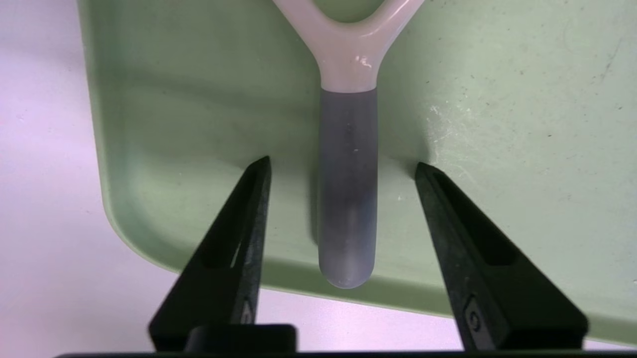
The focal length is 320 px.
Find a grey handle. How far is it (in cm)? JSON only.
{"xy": [348, 162], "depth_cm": 10.5}
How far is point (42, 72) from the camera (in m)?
0.103
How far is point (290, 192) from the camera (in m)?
0.129
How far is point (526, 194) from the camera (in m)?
0.132
